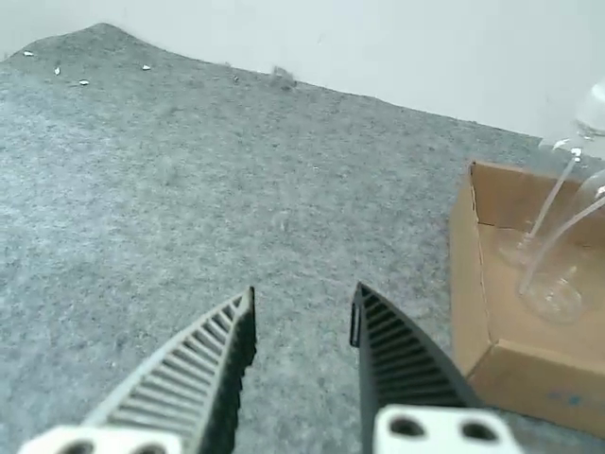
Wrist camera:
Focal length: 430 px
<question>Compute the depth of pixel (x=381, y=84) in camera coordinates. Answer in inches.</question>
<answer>Its depth is about 21.4 inches.</answer>
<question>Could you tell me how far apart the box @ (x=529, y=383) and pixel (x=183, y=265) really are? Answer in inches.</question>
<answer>It comes to 9.0 inches.</answer>
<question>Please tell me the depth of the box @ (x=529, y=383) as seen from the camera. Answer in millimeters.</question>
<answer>The box @ (x=529, y=383) sits about 231 millimeters away.</answer>
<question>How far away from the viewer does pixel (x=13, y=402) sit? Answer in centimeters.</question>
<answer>The camera is 23.1 centimeters from pixel (x=13, y=402).</answer>
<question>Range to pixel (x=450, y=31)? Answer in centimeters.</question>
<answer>That's 47.6 centimeters.</answer>
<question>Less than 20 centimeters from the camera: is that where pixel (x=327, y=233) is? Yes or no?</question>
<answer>No.</answer>
